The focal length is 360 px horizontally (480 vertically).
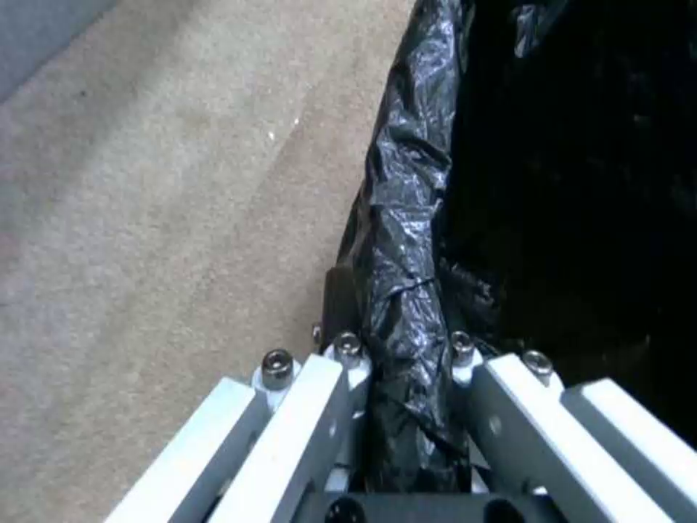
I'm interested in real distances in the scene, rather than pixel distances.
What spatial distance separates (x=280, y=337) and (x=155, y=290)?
11.5 centimetres

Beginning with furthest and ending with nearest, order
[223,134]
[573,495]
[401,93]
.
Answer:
[223,134] > [401,93] > [573,495]

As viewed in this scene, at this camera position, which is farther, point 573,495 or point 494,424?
point 494,424

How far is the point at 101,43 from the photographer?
369mm

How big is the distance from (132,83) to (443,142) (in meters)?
0.368

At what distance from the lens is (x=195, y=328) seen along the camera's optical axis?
327 mm

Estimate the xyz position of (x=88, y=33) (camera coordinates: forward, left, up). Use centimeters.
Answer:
(36.8, 26.9, 17.7)

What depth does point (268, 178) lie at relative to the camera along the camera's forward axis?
36.7 cm

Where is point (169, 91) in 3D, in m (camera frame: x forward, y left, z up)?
(0.371, 0.186, 0.133)

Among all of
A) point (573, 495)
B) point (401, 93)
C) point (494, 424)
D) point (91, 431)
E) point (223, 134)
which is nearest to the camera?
point (573, 495)

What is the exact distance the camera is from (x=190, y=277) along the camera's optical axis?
0.325 meters

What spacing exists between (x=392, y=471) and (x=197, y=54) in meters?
0.406

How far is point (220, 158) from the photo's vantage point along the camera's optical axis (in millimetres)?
361

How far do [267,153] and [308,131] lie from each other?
0.167ft

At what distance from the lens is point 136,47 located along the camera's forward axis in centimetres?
37.7

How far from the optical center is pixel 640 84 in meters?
0.184

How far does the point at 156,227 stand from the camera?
1.075 ft

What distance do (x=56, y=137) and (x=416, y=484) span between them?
0.402 m

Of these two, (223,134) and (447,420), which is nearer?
(447,420)

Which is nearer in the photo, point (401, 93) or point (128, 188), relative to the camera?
point (401, 93)

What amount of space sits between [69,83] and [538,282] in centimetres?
44.3

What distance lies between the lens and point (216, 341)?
0.327 metres

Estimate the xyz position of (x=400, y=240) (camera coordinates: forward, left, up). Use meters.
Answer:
(0.107, -0.016, 0.004)
